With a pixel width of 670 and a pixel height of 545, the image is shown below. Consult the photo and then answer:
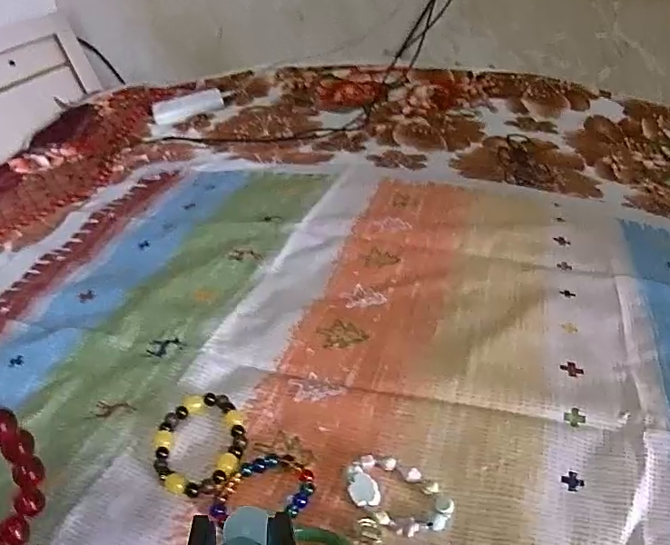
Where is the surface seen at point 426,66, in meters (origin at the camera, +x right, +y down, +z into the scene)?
(0.186, -0.410, 1.043)

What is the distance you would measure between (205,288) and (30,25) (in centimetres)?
101.3

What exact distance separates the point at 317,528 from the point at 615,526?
0.19 metres

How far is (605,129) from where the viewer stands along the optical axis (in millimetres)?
857

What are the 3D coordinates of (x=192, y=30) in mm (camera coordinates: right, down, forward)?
(-291, -557, 1145)

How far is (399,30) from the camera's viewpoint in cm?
102.2

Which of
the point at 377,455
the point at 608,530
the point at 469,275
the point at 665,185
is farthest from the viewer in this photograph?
the point at 665,185

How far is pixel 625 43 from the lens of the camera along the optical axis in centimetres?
87.9

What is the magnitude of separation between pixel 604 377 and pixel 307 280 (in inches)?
11.25

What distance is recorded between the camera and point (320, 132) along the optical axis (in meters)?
0.92

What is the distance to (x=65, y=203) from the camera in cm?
77.9

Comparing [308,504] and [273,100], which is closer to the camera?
[308,504]

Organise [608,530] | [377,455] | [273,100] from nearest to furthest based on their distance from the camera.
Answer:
[608,530] < [377,455] < [273,100]

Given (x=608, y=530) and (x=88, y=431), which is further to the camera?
(x=88, y=431)

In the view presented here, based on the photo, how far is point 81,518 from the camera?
0.29m

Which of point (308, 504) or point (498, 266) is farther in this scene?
point (498, 266)

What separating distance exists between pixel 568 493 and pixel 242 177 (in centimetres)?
62.1

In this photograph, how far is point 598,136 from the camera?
2.798 feet

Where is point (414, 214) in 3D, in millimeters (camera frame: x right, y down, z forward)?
(93, -69, 652)

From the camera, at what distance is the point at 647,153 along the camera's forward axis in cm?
81.2

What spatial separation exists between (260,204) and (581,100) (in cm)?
62.0

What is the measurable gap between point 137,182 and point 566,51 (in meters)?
0.80

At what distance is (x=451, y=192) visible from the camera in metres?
0.71
